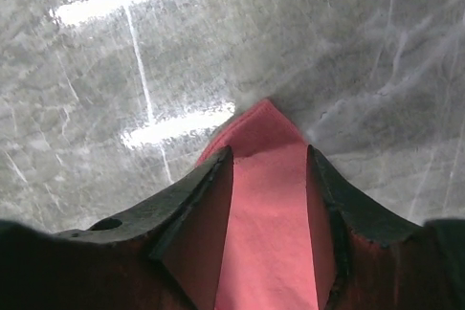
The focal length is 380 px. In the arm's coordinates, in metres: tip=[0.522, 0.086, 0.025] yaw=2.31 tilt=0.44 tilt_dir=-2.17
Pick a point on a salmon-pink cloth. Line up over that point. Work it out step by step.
Salmon-pink cloth: at (266, 298)
Going straight down, the gripper lands at: (269, 150)
Gap right in the image ≈ -0.003 m
Gap up in the image ≈ -0.087 m
Image right, in the arm's axes = (cos(yaw), sin(yaw)) = (cos(2.31), sin(2.31)) = (-0.674, 0.739)
Image up, in the arm's axes = (-sin(yaw), cos(yaw)) = (-0.739, -0.674)
Move = gap right × image right + gap up × image up = -0.003 × (-0.674, 0.739) + (-0.087) × (-0.739, -0.674) = (0.066, 0.056) m
Goal = tip + move = (0.522, 0.086) + (0.066, 0.056) = (0.588, 0.142) m
Length of the move = √(0.066² + 0.056²) = 0.087 m
Already lined up (within 0.02 m)? 0.087 ≥ 0.02, so no
